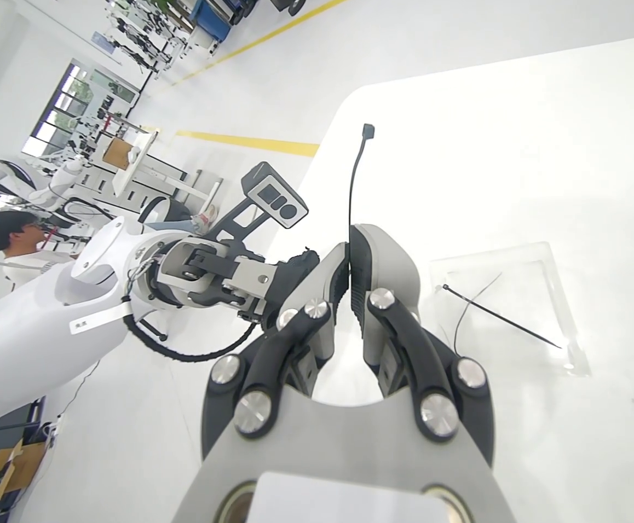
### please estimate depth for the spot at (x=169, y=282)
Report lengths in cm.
18.9 cm

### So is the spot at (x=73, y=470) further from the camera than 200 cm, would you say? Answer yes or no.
yes

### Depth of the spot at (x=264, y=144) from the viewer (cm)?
219.8 cm

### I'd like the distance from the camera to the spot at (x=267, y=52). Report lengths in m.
2.845 m

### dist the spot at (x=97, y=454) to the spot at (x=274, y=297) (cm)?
329.5 cm

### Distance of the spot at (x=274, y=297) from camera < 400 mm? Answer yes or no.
yes

